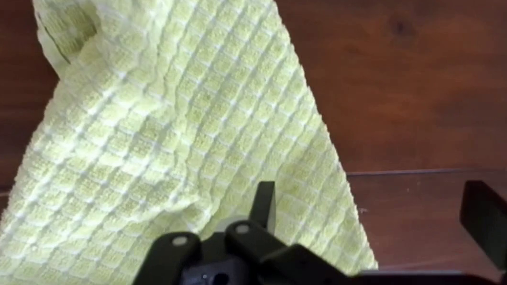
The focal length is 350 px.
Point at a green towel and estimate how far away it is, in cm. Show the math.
Location: (181, 121)
Edges: (26, 151), (335, 151)
Size in the image = 335 - 26 = 309 px
Real size ≈ 14.6 cm
Depth = focal length · real size / size in the image = 350 · 14.6 / 309 = 16.5 cm
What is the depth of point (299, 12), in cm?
19.7
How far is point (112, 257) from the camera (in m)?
0.17
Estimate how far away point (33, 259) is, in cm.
15.0
